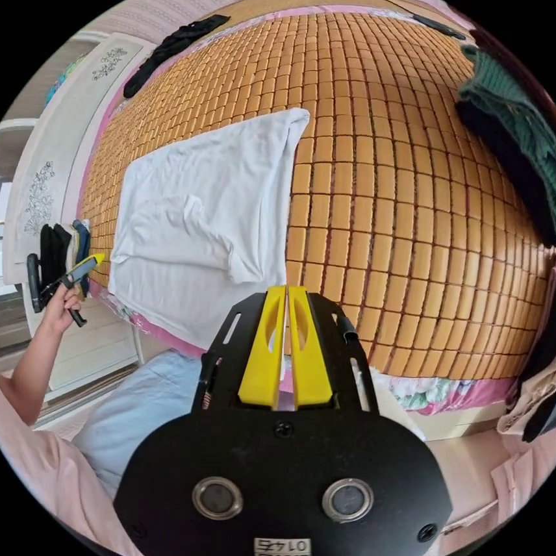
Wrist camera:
Measured from the camera, the point at [152, 227] sits behind the point at [438, 356] by 14.0 cm.
The point at [252, 180] has a depth from the camera of 21.5 cm.
Of the point at [135, 265] and the point at [219, 445], the one farther from the camera is the point at [135, 265].
Between the point at [390, 288] and the point at [275, 277], the nearer to the camera turns out to be the point at [390, 288].
From the point at [152, 227] to the point at [390, 288] it is 39.5 cm.
